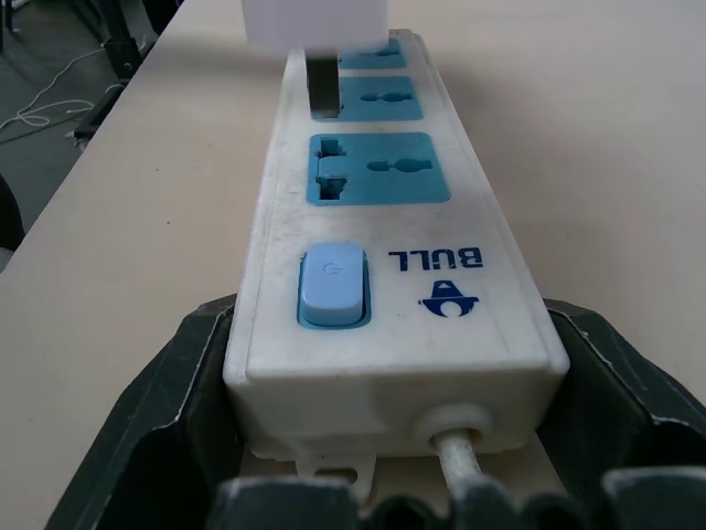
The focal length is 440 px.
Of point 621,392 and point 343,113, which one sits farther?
point 343,113

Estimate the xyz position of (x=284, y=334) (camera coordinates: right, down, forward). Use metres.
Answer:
(-0.010, 0.011, 0.070)

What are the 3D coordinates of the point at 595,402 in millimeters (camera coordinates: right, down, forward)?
(37, 21, 65)

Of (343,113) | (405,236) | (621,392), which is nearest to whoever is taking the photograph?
(621,392)

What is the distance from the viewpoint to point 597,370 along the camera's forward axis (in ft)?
0.21

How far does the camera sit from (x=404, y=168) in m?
0.11

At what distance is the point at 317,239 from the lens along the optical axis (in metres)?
0.09

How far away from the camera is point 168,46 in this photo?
272mm

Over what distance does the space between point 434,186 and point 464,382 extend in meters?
0.05

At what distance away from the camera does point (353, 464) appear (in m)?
0.08

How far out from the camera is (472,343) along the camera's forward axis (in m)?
0.07

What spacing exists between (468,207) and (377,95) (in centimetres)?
6.1

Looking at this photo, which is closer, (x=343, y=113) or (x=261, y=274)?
(x=261, y=274)

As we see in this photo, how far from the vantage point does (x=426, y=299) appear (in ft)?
0.24

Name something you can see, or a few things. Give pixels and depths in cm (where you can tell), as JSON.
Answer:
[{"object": "charger", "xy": [312, 23]}, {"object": "strip", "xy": [382, 265], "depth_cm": 8.1}]

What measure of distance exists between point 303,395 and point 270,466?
0.03 metres

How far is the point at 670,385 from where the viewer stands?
61 millimetres

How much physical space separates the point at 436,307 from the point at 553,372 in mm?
20
